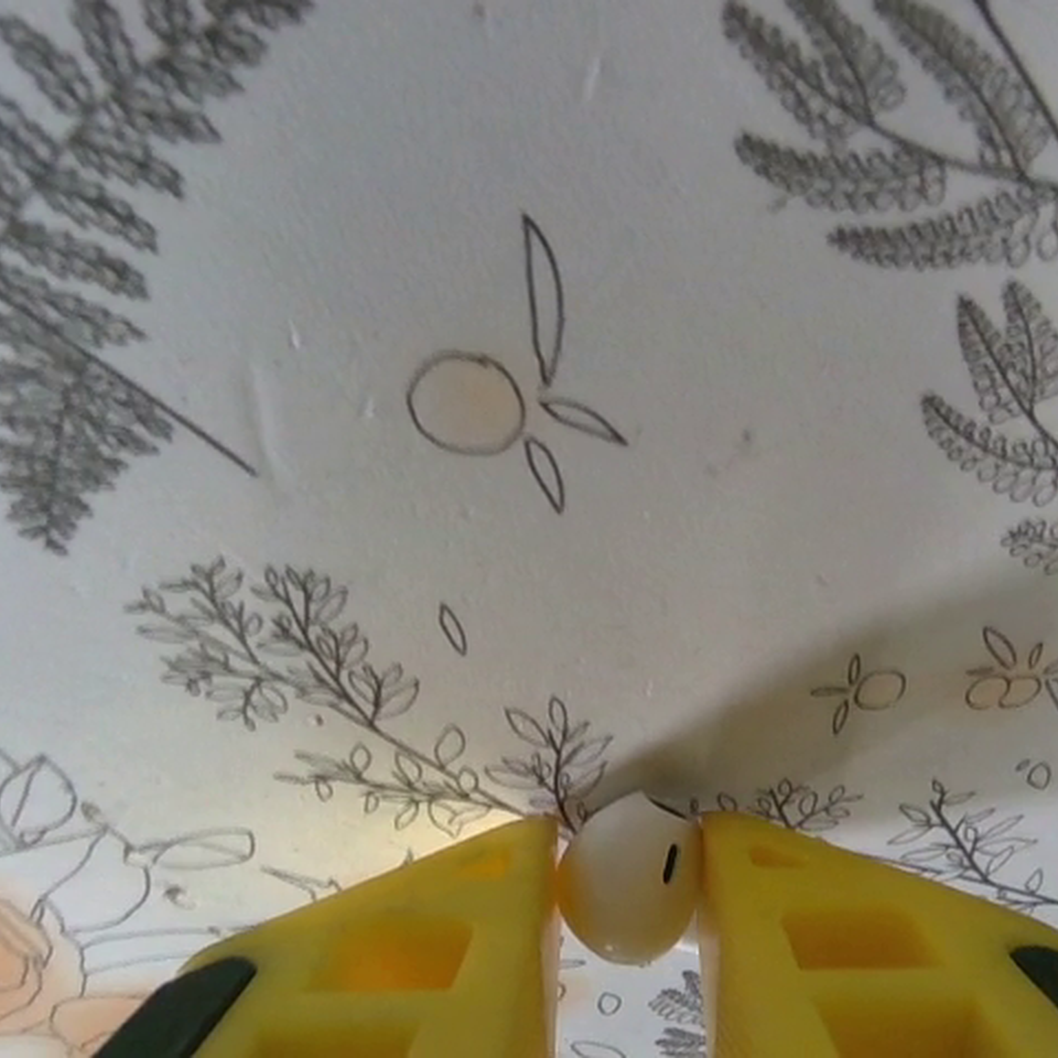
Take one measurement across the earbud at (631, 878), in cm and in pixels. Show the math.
True size ≈ 1.6 cm
Opposite edges: (590, 951), (671, 811)
Size in pixels = √((671 − 590)² + (951 − 811)²) = 162 px
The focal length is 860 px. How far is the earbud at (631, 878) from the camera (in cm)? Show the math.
Distance = focal length × true size ÷ size in pixels = 860 × 1.6 ÷ 162 = 8.5 cm
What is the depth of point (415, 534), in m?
0.067
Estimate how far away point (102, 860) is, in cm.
8.4
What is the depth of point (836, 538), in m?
0.075
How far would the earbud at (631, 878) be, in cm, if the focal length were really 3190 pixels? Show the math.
Distance = focal length × true size ÷ size in pixels = 3190 × 1.6 ÷ 162 = 31.5 cm
